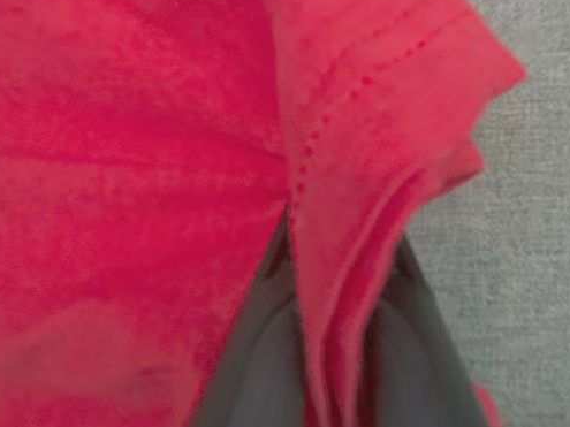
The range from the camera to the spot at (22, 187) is 12.8 cm.
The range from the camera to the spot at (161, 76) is 11.8 cm.
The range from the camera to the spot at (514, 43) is 11.6 cm.
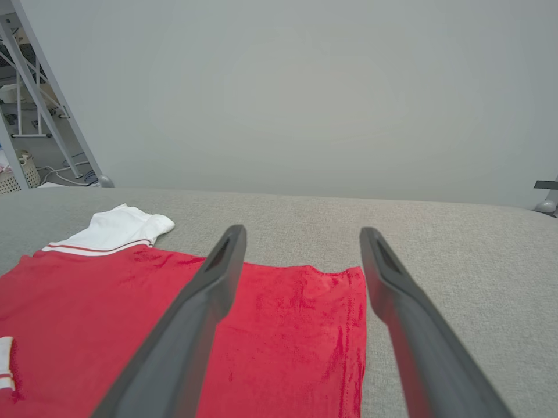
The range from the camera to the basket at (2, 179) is 135.3 cm.
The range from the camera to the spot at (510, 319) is 26.4 cm.
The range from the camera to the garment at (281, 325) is 27.7 cm.
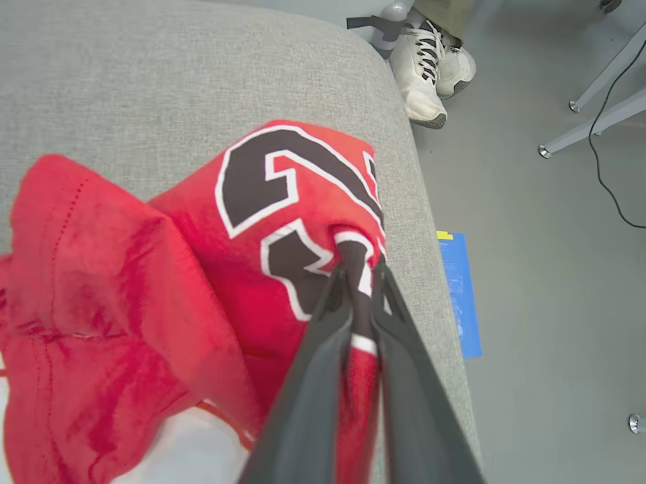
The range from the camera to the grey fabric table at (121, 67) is 24.0 cm.
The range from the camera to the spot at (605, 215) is 87.1 cm.
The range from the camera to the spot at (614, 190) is 88.6 cm.
